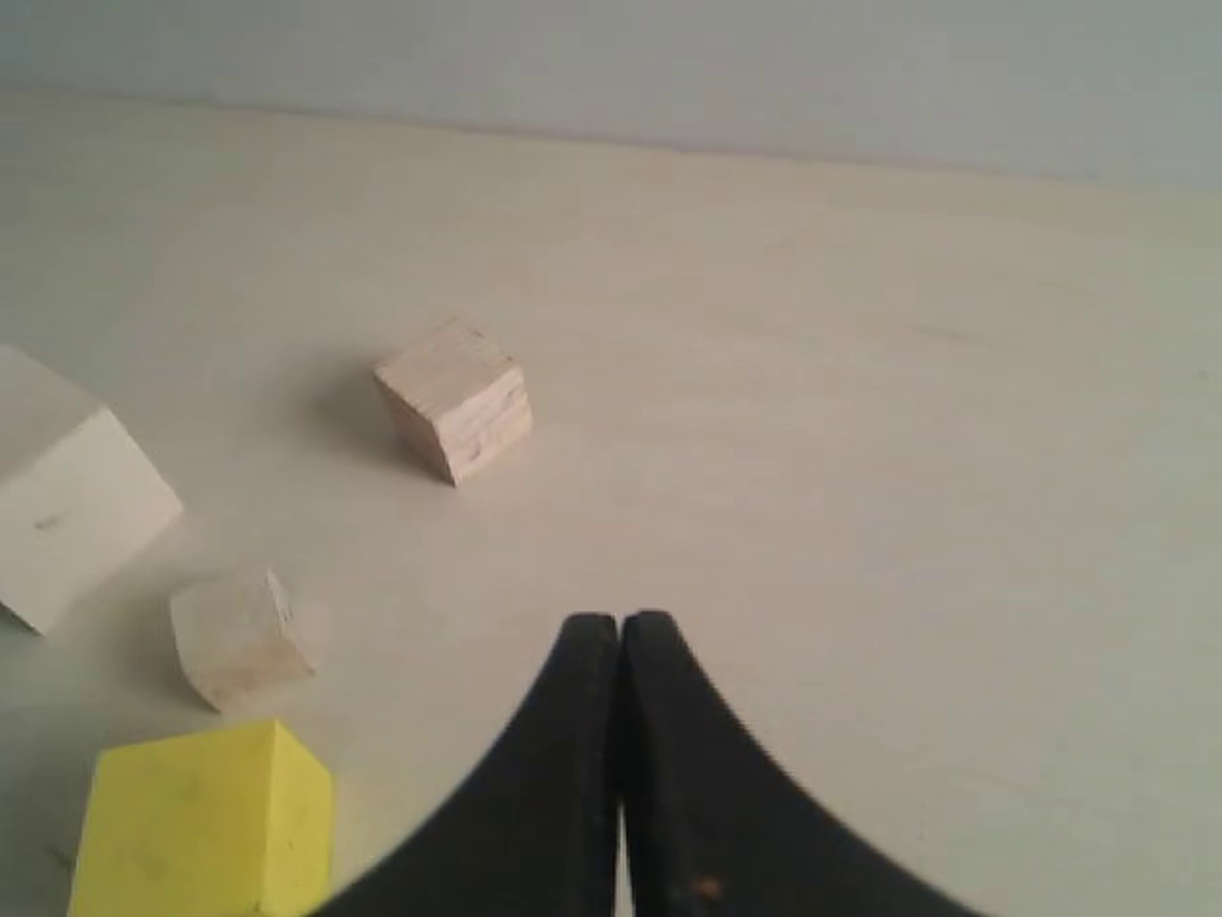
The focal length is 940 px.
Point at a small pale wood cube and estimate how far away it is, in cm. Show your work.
Pixel: (455, 392)
Opposite edges: (420, 340), (496, 455)
Span in pixels = sqrt((496 - 420)**2 + (455 - 340)**2) = 138 px
True span ~ 6.5 cm
Depth = focal length * true span / span in pixels = 940 * 6.5 / 138 = 44.3 cm
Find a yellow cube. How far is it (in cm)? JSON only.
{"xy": [205, 822], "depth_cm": 30.0}
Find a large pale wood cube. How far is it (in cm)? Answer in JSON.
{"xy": [86, 497], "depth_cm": 39.5}
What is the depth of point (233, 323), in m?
0.537
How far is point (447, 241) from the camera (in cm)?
57.2
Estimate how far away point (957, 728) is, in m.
0.357
